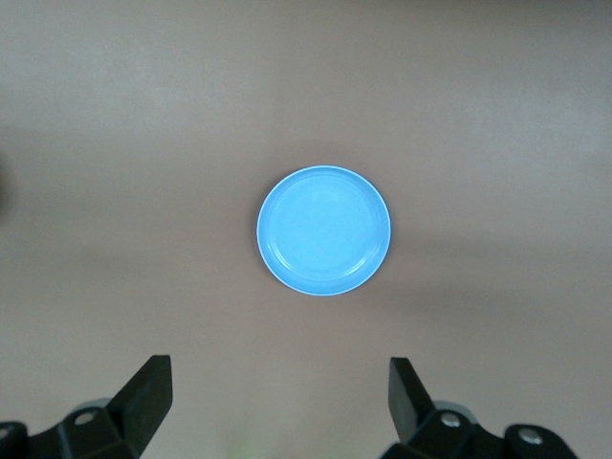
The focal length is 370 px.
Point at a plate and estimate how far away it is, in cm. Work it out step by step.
Location: (323, 222)
Edges: (257, 230), (390, 230)
Span in pixels = 390 - 257 = 133 px
Physical span ≈ 19.8 cm
Depth = focal length · physical span / span in pixels = 370 · 19.8 / 133 = 55.1 cm
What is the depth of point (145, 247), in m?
0.578
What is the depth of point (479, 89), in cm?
53.0
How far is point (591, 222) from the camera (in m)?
0.571
